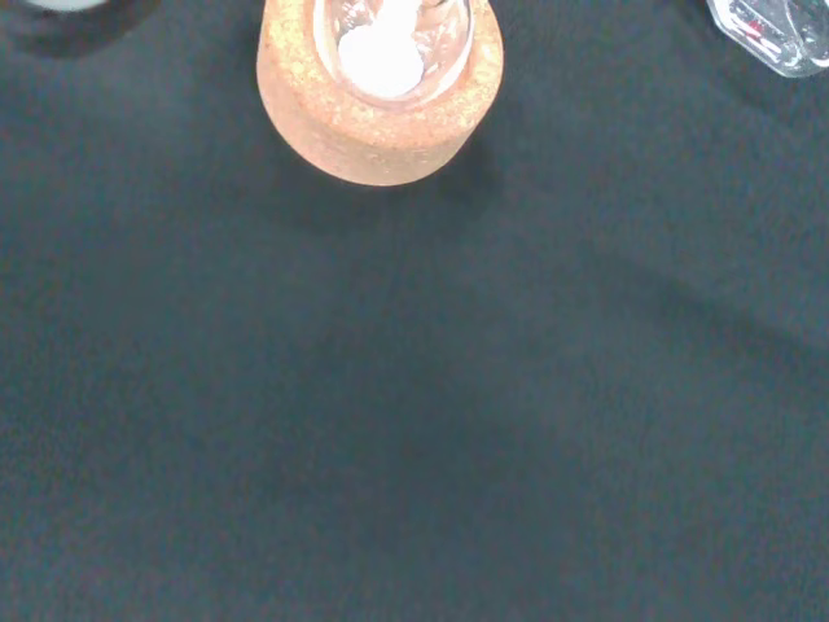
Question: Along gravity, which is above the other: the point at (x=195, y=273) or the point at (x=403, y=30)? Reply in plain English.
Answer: Of the point at (x=195, y=273) and the point at (x=403, y=30), the point at (x=403, y=30) is higher.

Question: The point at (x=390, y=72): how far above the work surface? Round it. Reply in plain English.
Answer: The point at (x=390, y=72) is 3 cm above the work surface.

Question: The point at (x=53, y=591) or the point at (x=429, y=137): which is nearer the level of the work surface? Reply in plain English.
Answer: Of the point at (x=53, y=591) and the point at (x=429, y=137), the point at (x=53, y=591) is lower.

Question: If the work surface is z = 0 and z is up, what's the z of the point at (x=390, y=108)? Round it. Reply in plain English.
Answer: Relative to the work surface, the height of the point at (x=390, y=108) is 3 cm.

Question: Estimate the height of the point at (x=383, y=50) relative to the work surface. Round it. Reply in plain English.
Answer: Relative to the work surface, the height of the point at (x=383, y=50) is 3 cm.

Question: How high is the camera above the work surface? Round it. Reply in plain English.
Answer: The camera is 24 cm above the work surface.

